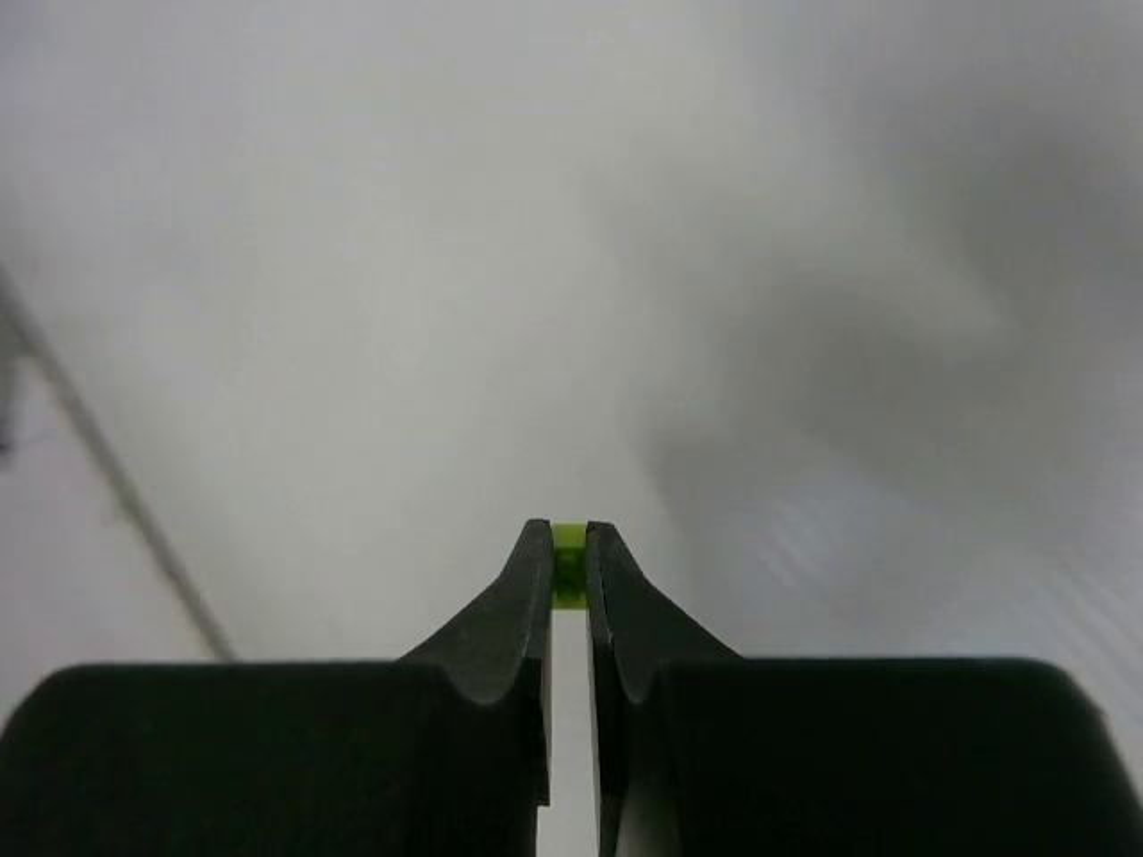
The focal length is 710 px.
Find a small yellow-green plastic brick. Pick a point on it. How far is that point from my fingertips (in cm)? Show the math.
Where the fingertips would meet: pixel (571, 539), depth ~ 14.9 cm
Small yellow-green plastic brick: pixel (568, 590), depth ~ 13.3 cm
Ahead = object depth - fingertip depth = 13.3 - 14.9 = -1.6 cm
Right of the fingertips ~ 0.0 cm
Down from the fingertips ~ 0.7 cm
Distance = sqrt(ahead**2 + right**2 + down**2) = sqrt((-1.6)**2 + 0.0**2 + 0.7**2) = 1.7 cm
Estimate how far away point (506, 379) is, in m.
0.223
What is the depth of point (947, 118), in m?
0.145
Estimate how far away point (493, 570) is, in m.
0.244
